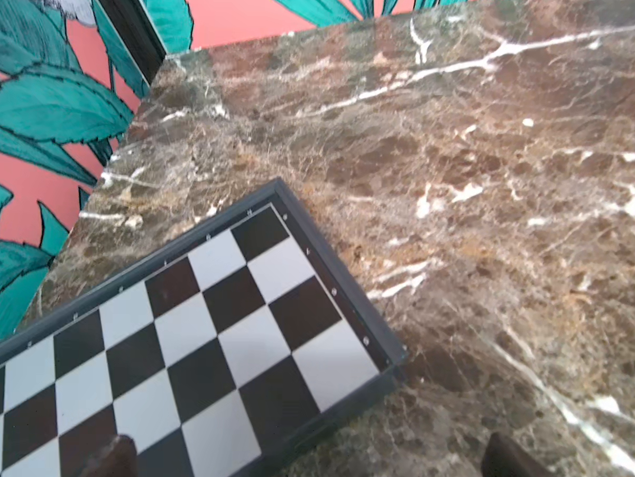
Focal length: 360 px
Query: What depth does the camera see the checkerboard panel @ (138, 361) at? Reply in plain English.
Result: About 16.9 cm.
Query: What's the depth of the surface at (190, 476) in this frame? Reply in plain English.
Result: Roughly 13.7 cm from the viewpoint.
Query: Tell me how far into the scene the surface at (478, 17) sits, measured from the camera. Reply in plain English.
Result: 33.6 cm or so.
